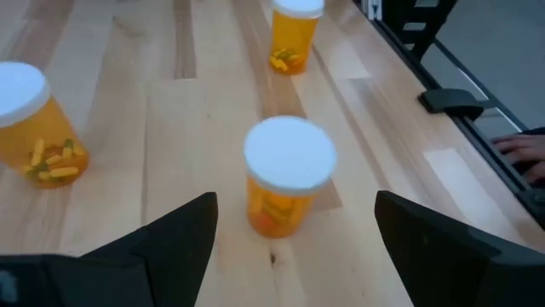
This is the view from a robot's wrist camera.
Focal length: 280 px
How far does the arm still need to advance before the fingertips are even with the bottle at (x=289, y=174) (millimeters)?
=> The forward offset of the bottle at (x=289, y=174) from the gripper's fingertips along the gripper's axis is 21 millimeters.
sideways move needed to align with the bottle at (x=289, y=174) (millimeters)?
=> Measured sideways from the fingers, the position of the bottle at (x=289, y=174) is 4 millimeters left.
